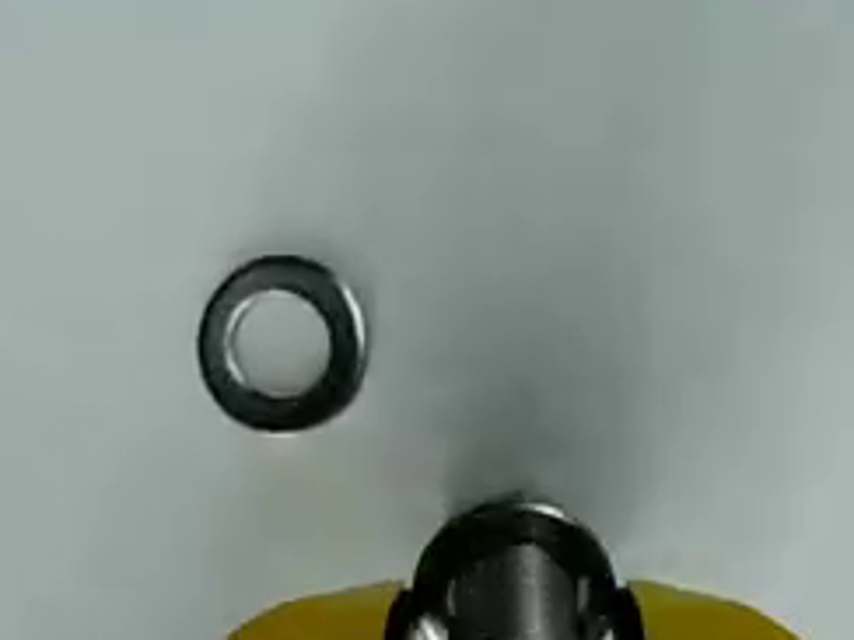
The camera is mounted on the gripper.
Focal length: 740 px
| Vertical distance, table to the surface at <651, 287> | 0.0 inches |
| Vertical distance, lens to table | 5.8 inches |
